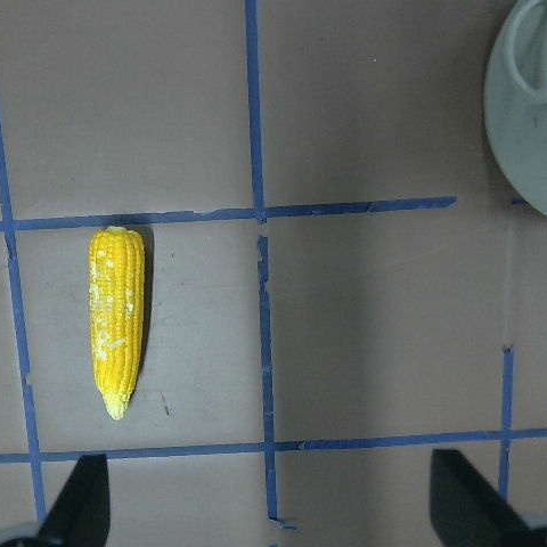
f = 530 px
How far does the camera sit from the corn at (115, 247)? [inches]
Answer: 18.0
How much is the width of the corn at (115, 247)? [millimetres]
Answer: 45
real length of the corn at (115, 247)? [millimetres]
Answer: 184
